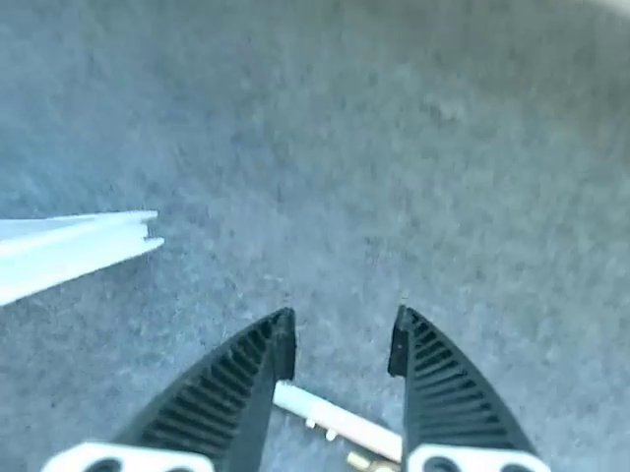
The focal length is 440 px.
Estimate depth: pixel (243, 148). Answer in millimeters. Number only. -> 271
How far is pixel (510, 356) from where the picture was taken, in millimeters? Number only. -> 247
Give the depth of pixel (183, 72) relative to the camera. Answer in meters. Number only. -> 0.28
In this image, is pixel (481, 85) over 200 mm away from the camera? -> Yep
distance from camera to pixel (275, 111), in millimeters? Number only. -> 276
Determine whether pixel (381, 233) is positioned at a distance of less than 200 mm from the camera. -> Nope
